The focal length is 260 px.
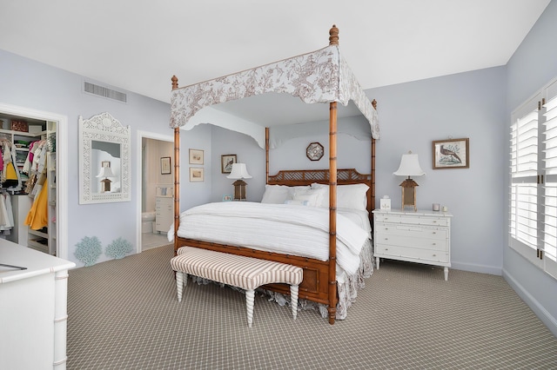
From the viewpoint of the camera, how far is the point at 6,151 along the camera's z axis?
4098 millimetres

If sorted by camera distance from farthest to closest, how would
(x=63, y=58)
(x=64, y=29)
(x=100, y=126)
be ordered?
(x=100, y=126)
(x=63, y=58)
(x=64, y=29)

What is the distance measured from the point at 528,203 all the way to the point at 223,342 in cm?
320

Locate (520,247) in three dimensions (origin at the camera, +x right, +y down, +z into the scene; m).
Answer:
(2.64, 0.69, 2.83)

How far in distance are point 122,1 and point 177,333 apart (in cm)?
287

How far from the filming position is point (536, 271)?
2455 mm

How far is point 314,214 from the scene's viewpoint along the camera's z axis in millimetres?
2496

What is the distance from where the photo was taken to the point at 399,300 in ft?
8.93

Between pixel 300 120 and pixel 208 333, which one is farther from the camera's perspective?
pixel 300 120

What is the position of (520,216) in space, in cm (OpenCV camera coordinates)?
(259, 34, 277)

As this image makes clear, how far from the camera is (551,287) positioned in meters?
2.18

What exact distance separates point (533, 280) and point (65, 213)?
18.4ft

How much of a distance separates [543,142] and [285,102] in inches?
111

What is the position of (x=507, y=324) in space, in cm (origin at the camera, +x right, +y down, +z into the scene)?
(201, 122, 227)

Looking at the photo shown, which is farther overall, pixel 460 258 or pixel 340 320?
pixel 460 258

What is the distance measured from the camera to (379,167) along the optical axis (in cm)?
419

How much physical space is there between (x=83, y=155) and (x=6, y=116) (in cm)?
204

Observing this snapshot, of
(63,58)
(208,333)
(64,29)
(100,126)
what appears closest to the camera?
(208,333)

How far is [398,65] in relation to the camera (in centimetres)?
343

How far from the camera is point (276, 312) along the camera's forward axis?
2.47 m

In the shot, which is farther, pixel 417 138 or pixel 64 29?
pixel 417 138

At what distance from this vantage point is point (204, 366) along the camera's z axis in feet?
5.71

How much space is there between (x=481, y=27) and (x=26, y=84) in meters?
5.29
